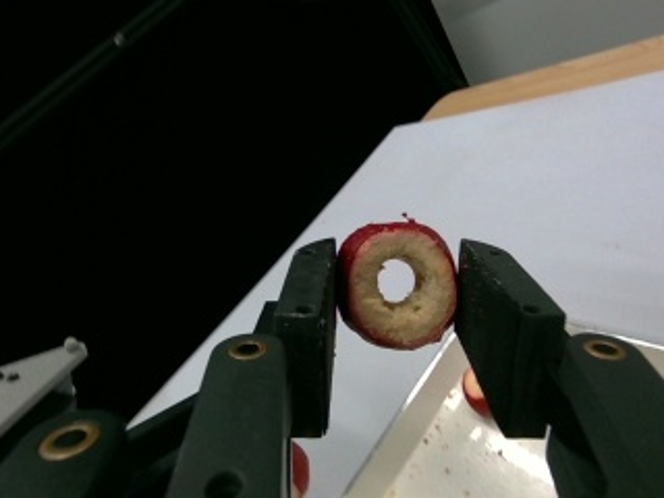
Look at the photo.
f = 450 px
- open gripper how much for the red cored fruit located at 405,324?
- 22 millimetres
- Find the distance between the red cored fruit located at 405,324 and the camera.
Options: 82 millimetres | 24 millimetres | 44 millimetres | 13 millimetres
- 82 millimetres
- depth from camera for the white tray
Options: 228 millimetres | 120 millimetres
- 228 millimetres
